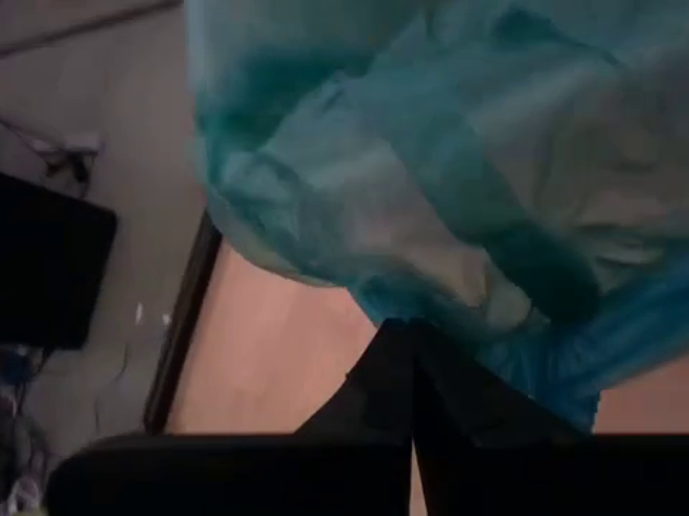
What's the 3D distance the surface at <221, 404> to the surface at <40, 135>? I need it in m.

2.741

The surface at <124, 35> or the surface at <530, 420>, farther from camera?

surface at <124, 35>

Is the camera closer to the surface at <221, 404> than to the surface at <151, 320>?

Yep.

Which of the surface at <230, 351> and the surface at <40, 135> is at the greater distance from the camera?

surface at <40, 135>

Please give distance of the surface at <151, 320> from the surface at <530, 420>. I need it in m.

1.864

